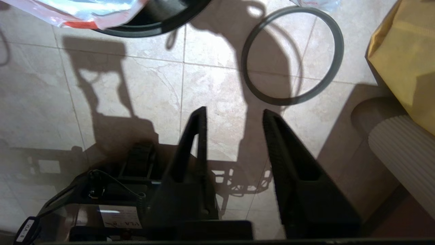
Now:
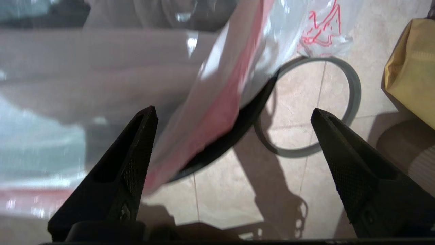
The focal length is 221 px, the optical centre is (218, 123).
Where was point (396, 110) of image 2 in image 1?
[375, 83]
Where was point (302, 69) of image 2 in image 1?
[293, 18]
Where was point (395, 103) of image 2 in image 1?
[375, 75]
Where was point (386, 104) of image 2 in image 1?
[367, 75]
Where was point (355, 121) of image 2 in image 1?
[334, 84]
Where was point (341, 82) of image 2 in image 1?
[327, 41]
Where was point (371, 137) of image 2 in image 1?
[348, 105]
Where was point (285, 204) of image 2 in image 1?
[258, 151]
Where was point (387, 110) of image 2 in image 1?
[367, 81]
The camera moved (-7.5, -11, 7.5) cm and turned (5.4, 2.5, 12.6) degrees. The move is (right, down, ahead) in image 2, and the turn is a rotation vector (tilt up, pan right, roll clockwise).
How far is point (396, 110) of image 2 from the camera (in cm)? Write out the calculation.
Match in image 1: (375, 83)
Lens distortion: small
Corrected for the turn = (375, 83) rotated by (-5.4, -2.5, -12.6) degrees = (349, 74)
Shift in x = 349 - 396 = -47 px
Pixels from centre = 349 - 218 = 131 px
Depth = (focal length * move right - pixels from centre * move ahead) / shift = (221 * (-7.5) - 131 * 7.5) / (-47) = (-1657.5 - 982.5) / (-47) = -2640 / (-47) = 56.2 cm
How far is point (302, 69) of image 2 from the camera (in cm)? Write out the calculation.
Match in image 1: (293, 18)
Lens distortion: small
Corrected for the turn = (293, 18) rotated by (-5.4, -2.5, -12.6) degrees = (259, 32)
Shift in x = 259 - 302 = -43 px
Pixels from centre = 259 - 218 = 41 px
Depth = (focal length * move right - pixels from centre * move ahead) / shift = (221 * (-7.5) - 41 * 7.5) / (-43) = (-1657.5 - 307.5) / (-43) = -1965 / (-43) = 45.7 cm
